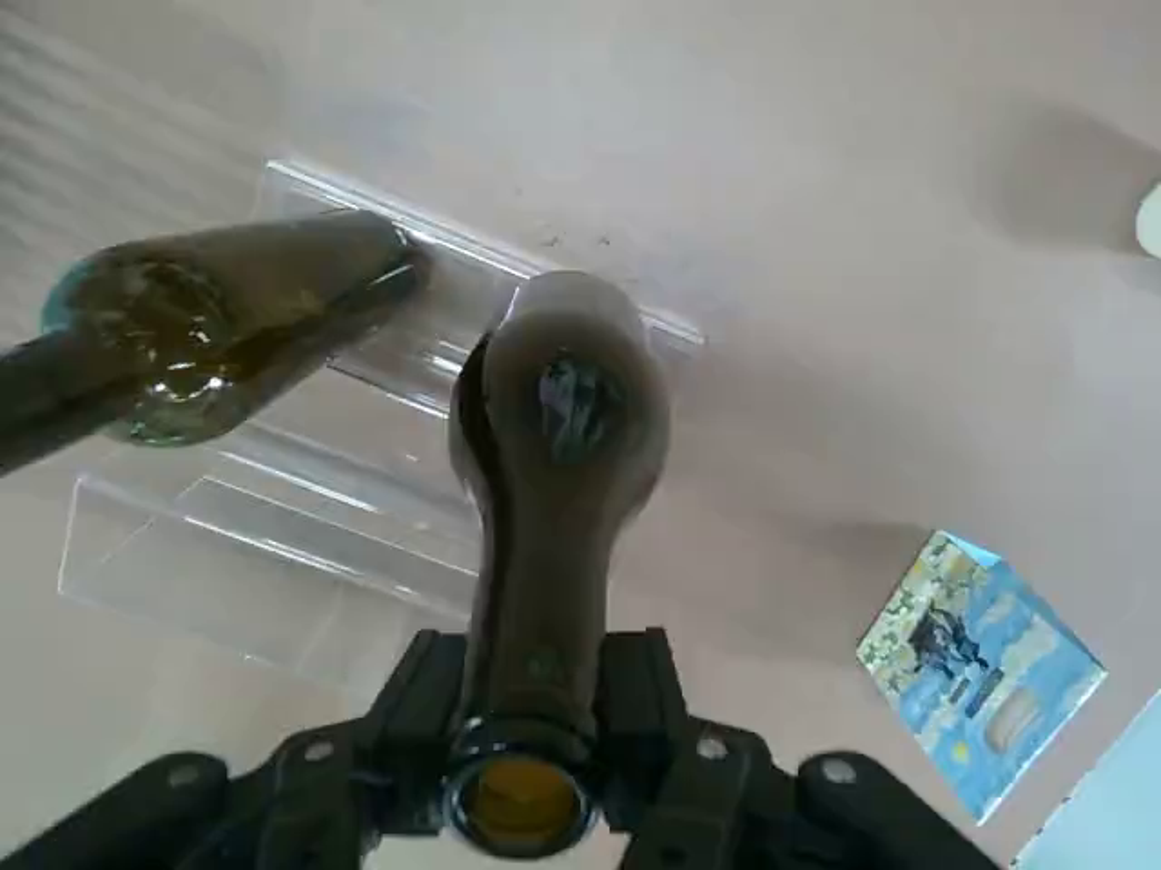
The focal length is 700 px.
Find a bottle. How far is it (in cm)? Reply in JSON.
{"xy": [175, 334], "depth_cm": 22.1}
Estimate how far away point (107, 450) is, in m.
0.505
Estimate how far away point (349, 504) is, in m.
0.517
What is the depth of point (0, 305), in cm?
47.1
